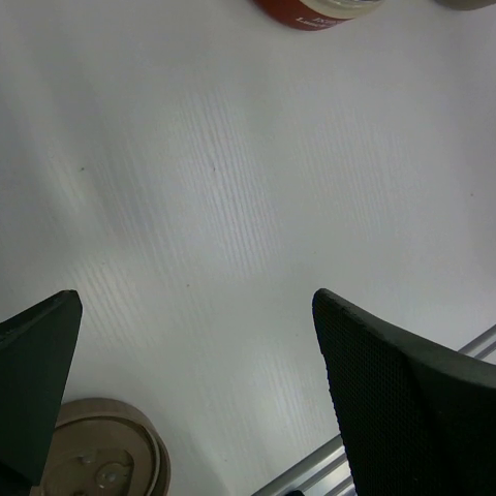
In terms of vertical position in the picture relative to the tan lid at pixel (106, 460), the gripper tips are further up.
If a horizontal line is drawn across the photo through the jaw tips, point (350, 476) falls below it.
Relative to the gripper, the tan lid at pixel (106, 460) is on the left.
